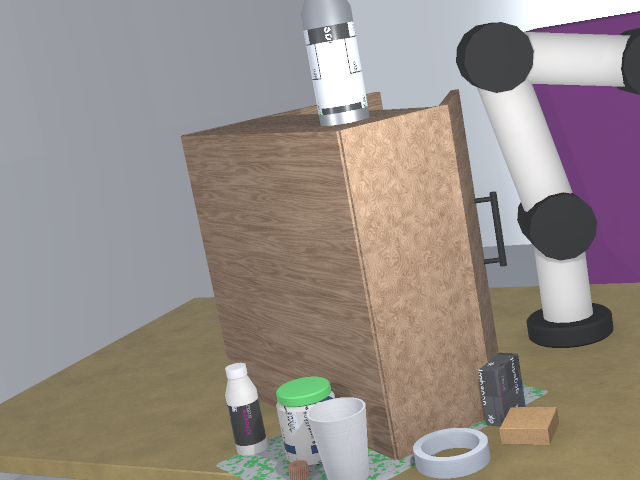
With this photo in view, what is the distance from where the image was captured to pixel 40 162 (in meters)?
4.041

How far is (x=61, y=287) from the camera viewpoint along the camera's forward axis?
4.104 metres

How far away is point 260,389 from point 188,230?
10.935 ft

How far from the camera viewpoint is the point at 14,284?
388.4 centimetres

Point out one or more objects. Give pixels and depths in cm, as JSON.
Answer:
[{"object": "gear", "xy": [299, 470], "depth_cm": 128.7}, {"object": "bottle", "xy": [244, 411], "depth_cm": 138.8}]

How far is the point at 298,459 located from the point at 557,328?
518 millimetres

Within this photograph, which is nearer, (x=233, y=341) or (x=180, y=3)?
(x=233, y=341)

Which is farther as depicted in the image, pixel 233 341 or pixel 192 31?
pixel 192 31

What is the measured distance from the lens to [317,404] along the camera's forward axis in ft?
4.215

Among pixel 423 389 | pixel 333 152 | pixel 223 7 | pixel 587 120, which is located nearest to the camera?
pixel 333 152

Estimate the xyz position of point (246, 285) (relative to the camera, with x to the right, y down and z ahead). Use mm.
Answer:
(-117, 72, 1544)

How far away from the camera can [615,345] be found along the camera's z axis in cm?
156.3

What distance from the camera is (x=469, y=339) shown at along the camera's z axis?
1.347 meters

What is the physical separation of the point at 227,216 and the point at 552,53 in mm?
570

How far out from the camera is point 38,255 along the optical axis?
400.3 cm

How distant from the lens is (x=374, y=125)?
1234 millimetres

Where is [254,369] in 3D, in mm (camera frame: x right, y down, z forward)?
(-108, 213, 1603)

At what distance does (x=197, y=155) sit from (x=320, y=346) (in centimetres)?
39.4
